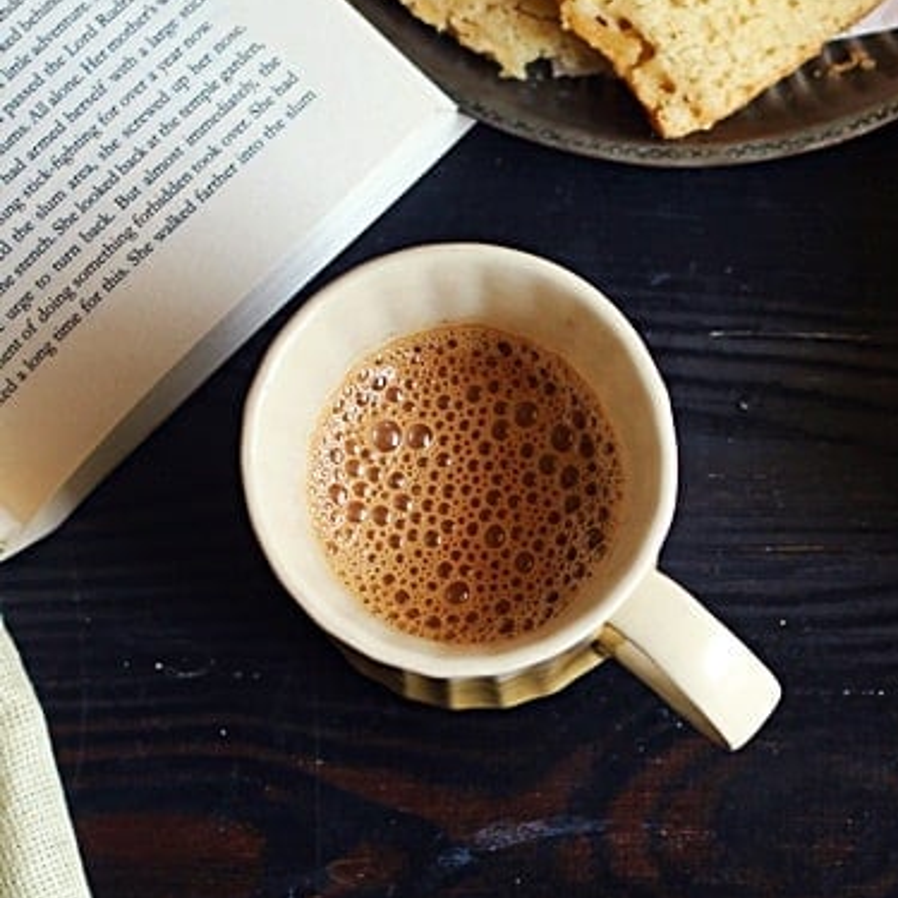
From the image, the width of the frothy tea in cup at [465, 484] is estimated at 0.07 meters.
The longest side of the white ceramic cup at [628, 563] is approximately 0.12 meters.
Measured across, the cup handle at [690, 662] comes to 0.02 meters.
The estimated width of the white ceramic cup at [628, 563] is 0.09 meters.
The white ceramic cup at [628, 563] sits 0.68 meters from the camera.
